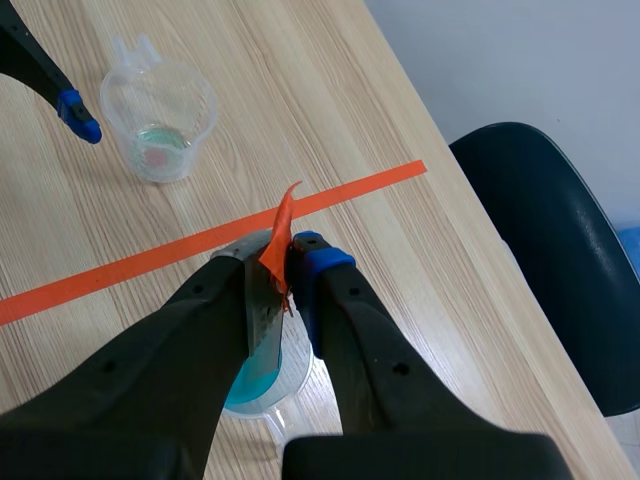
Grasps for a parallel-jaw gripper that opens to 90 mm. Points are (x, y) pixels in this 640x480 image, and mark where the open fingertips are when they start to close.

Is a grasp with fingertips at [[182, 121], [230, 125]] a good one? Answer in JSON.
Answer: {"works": true}

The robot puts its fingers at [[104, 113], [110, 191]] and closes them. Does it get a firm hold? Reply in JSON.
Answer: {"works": false, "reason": "slips"}

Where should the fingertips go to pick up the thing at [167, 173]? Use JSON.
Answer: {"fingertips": [[188, 124], [221, 129]]}

